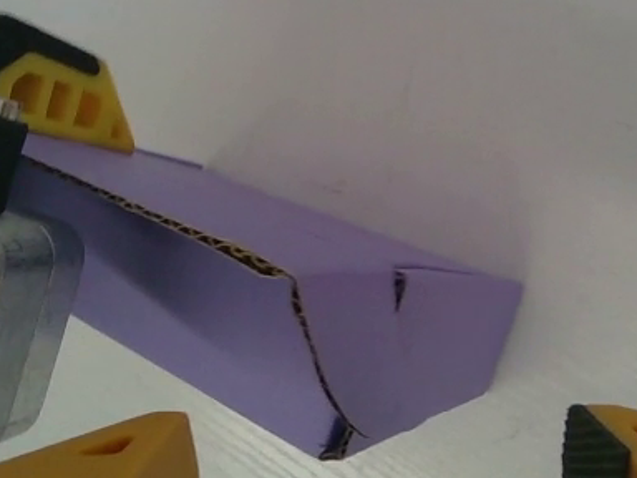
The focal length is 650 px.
Along the camera's viewing axis, the point at 496,145 is twenty-two centimetres out.
The vector from the point at 594,191 to the point at 178,32 has a length of twenty centimetres.
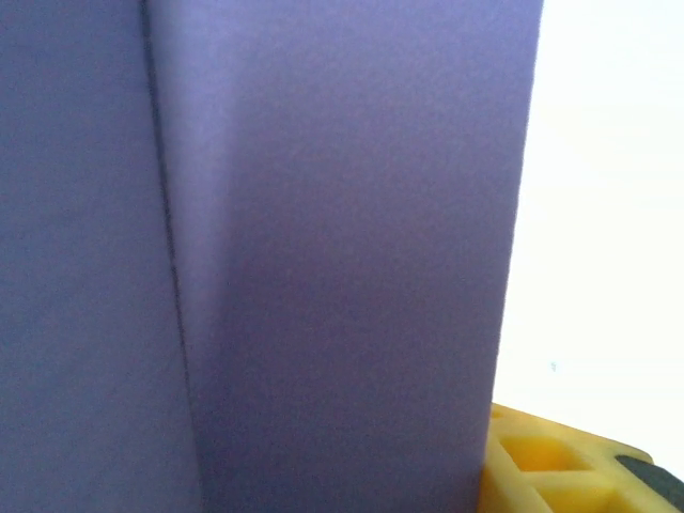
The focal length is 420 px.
Along the camera's viewing axis, the point at 347,292 is five centimetres out.
The vector from the point at 643,432 to the point at 347,292 has a length of twenty centimetres.
